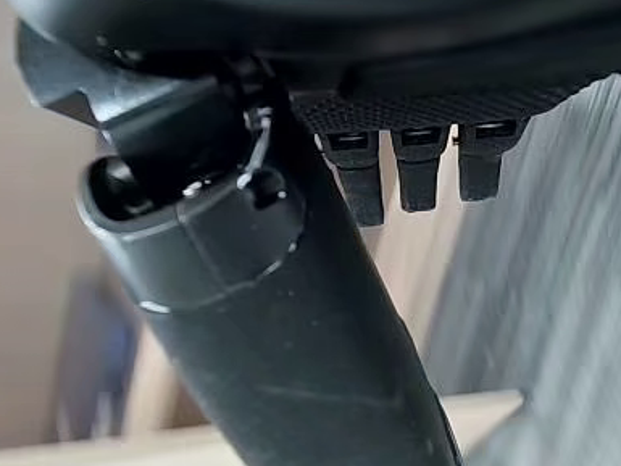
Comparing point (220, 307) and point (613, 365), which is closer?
point (220, 307)

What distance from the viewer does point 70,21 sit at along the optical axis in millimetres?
56

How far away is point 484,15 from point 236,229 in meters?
0.039

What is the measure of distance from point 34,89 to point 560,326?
2.498ft

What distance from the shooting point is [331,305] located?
0.072 m

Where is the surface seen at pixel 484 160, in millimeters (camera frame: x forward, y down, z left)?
(132, -20, -48)

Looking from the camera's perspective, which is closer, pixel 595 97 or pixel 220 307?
pixel 220 307

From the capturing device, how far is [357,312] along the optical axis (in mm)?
74

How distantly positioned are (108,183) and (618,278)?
0.720 meters

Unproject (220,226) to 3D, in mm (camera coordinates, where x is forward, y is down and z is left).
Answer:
(64, -1, 11)

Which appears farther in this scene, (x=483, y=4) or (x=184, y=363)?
(x=184, y=363)

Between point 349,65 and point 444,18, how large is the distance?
0.013 meters

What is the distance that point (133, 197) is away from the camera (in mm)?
68

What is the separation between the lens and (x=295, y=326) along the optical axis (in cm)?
7.1

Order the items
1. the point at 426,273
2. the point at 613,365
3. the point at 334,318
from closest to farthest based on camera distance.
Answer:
the point at 334,318 < the point at 613,365 < the point at 426,273

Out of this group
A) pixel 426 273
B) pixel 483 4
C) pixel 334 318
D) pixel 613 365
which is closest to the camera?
pixel 483 4

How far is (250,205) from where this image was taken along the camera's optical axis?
0.211ft

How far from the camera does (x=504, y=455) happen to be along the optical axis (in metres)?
0.739

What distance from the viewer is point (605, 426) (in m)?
0.617

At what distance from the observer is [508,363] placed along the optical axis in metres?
0.758

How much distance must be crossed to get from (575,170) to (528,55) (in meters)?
0.752

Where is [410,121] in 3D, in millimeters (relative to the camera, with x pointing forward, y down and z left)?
(81, -19, -17)

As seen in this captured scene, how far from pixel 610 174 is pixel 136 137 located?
2.457 feet
